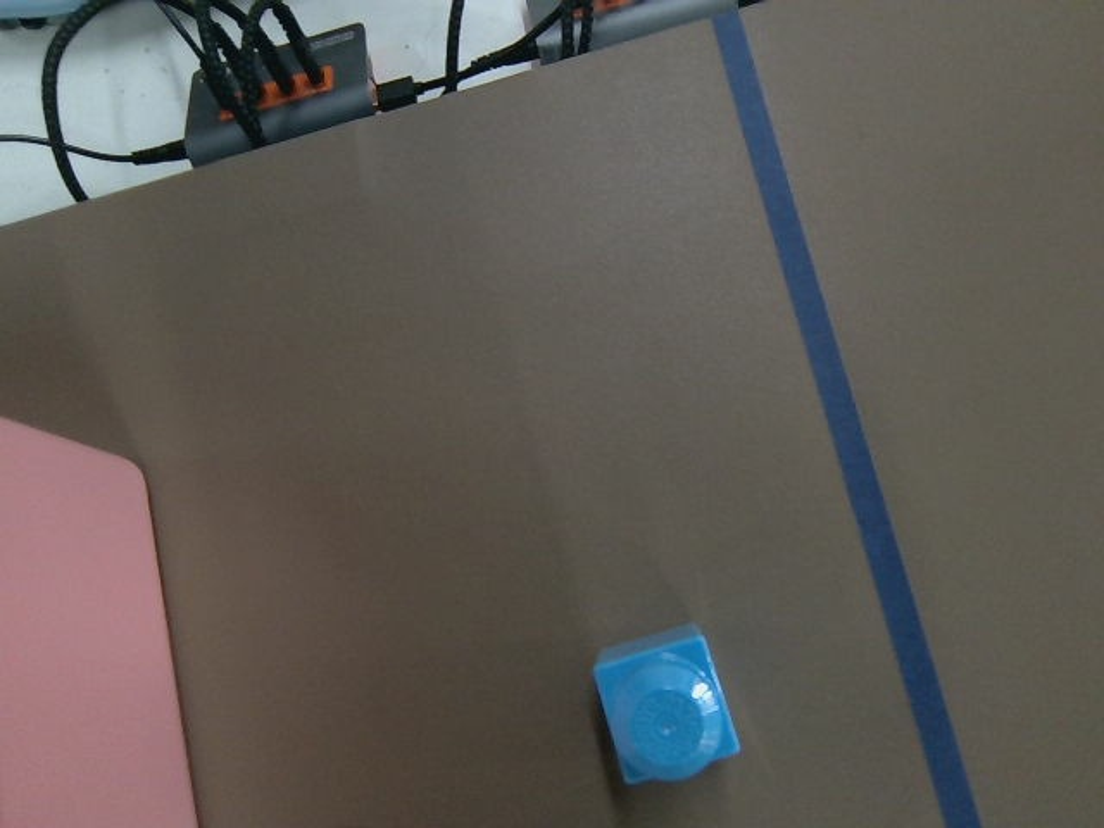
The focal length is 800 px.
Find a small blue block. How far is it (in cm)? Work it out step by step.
Position in the image: (668, 716)
Opposite edges: (609, 724), (721, 691)
Size in pixels = sqrt((721 - 609)^2 + (724 - 691)^2) = 117 px
Actual size: about 3.0 cm
Distance = focal length * actual size / size in pixels = 800 * 3.0 / 117 = 20.5 cm
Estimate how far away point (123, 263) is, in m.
0.29
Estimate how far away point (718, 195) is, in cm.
27.3
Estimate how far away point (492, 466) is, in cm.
26.5
